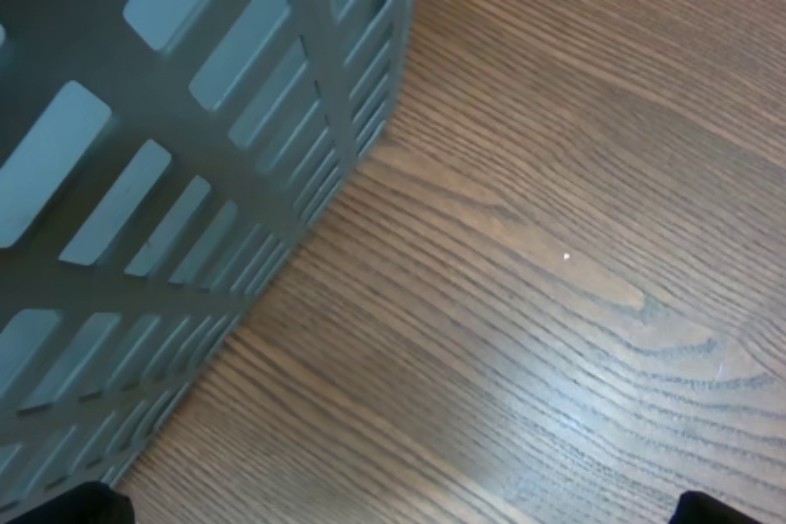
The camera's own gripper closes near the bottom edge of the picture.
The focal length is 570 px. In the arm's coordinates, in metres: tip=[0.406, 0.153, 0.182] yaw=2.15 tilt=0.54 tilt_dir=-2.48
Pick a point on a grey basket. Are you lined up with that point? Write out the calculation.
Grey basket: at (117, 165)
Where the gripper would land: (409, 416)
Error right in the picture ≈ -0.054 m
Error up in the picture ≈ 0.062 m
Picture right, in the arm's axes = (cos(yaw), sin(yaw)) = (cos(2.15), sin(2.15)) = (-0.547, 0.837)
Picture up, in the arm's axes = (-sin(yaw), cos(yaw)) = (-0.837, -0.547)
Move = error right × picture right + error up × picture up = -0.054 × (-0.547, 0.837) + 0.062 × (-0.837, -0.547) = (-0.022, -0.079) m
Target = tip + move = (0.406, 0.153) + (-0.022, -0.079) = (0.384, 0.074) m
Distance to move = √((-0.022)² + (-0.079)²) = 0.082 m
Lined up (within 0.02 m)? 0.082 ≥ 0.02, so no
